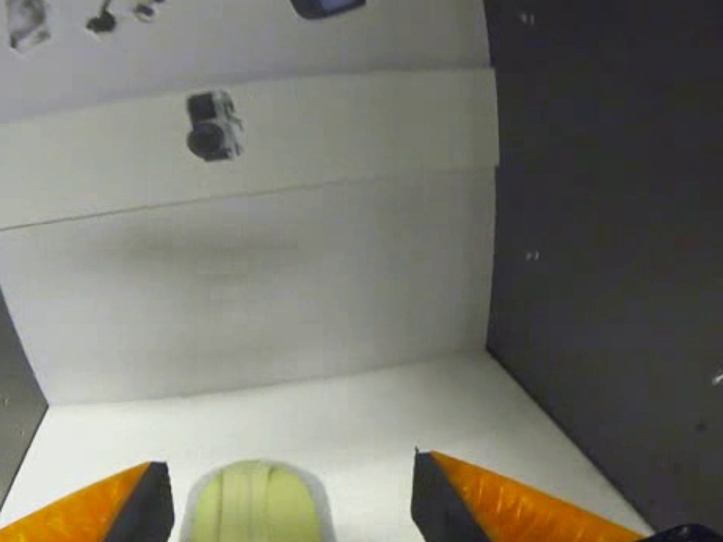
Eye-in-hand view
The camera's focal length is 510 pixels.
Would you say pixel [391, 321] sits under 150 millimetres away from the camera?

No

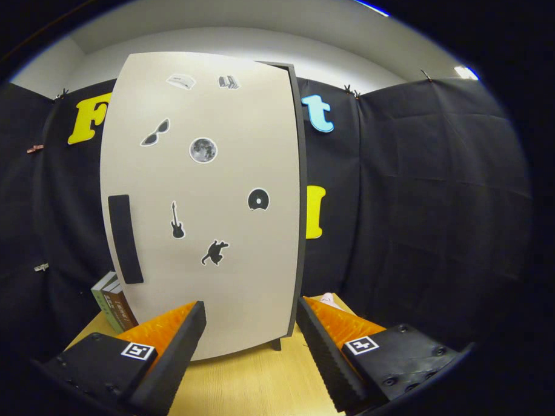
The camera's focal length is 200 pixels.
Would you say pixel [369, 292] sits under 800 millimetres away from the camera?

No

